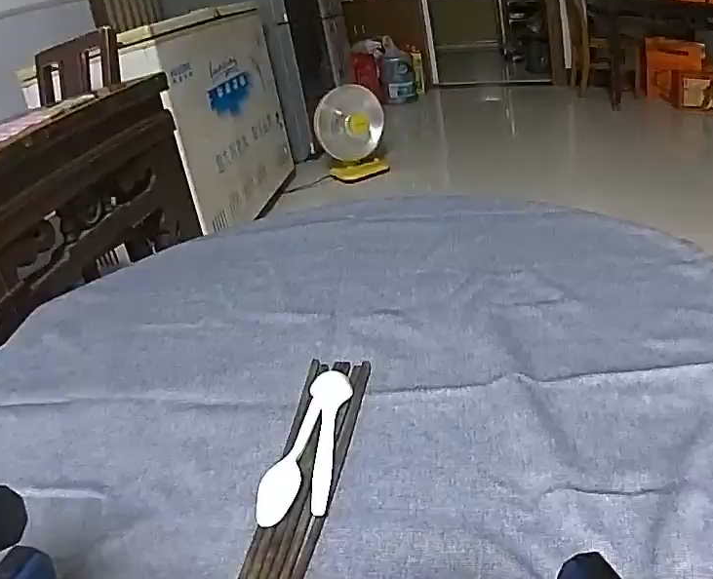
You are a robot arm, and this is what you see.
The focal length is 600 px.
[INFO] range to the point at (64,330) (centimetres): 59.9
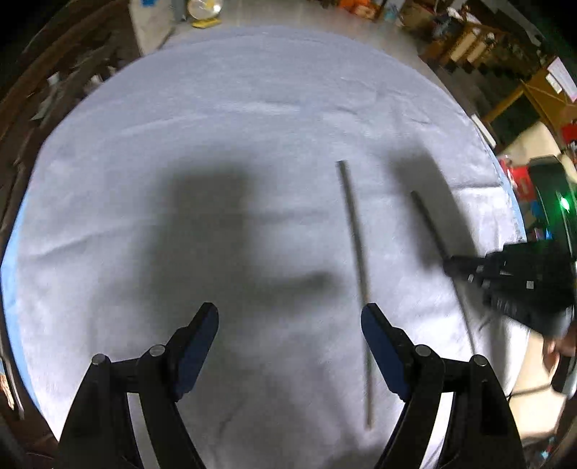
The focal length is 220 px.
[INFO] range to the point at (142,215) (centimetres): 14.5
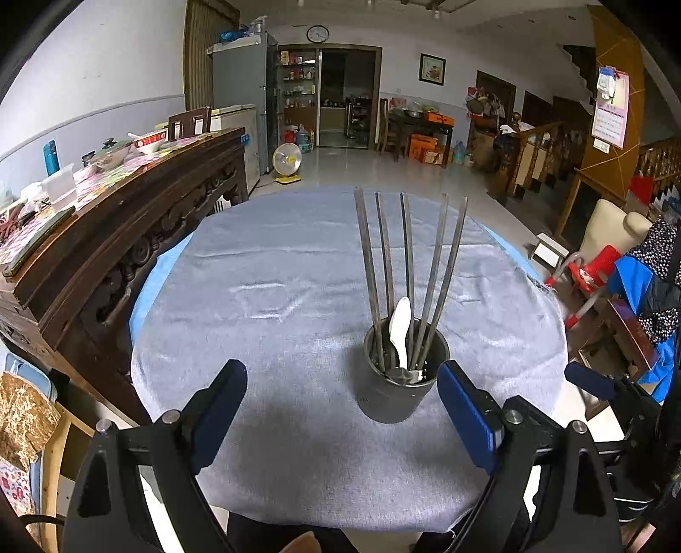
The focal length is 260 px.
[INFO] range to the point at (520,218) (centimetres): 232.8
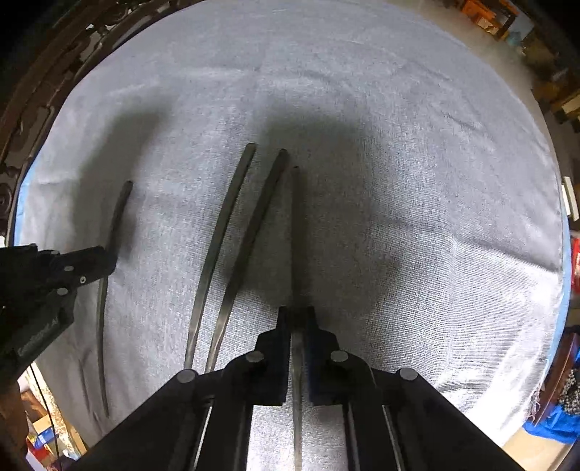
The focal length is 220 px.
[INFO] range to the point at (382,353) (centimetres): 11.4
